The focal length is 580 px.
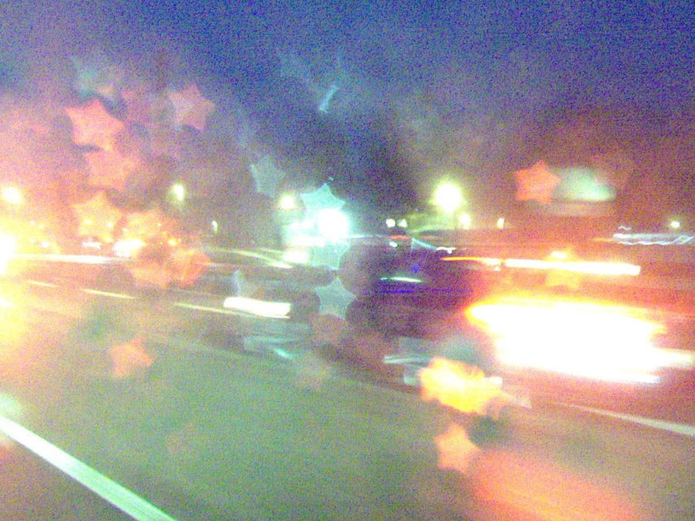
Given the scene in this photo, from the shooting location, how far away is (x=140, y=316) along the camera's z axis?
12216mm

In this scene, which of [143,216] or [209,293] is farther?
[143,216]

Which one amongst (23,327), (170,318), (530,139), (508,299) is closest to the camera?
(508,299)

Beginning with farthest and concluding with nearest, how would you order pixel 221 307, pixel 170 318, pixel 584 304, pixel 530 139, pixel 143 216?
1. pixel 143 216
2. pixel 530 139
3. pixel 221 307
4. pixel 170 318
5. pixel 584 304

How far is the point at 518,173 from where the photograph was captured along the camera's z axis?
28.0 metres

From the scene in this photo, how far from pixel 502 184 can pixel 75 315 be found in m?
20.8

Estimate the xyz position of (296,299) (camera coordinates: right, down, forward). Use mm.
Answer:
(-580, 439, 6828)

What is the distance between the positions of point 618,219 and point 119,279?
849 inches

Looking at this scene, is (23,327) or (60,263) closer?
(23,327)

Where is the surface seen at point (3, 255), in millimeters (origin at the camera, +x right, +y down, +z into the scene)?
(-12916, -194, 22399)

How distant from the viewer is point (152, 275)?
2332cm

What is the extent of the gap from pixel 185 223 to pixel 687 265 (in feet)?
128

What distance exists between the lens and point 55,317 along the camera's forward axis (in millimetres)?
12291

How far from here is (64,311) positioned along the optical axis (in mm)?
13209

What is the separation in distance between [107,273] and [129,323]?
64.7 feet

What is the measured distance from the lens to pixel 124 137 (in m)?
3.32

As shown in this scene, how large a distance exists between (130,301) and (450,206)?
20.7 meters

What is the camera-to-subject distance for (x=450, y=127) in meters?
46.5

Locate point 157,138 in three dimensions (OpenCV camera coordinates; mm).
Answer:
(-8612, -5426, 26640)

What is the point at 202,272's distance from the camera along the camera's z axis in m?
19.7

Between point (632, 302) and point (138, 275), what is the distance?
80.8 ft

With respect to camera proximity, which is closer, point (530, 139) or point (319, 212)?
point (319, 212)

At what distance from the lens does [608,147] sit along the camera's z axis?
24052 millimetres
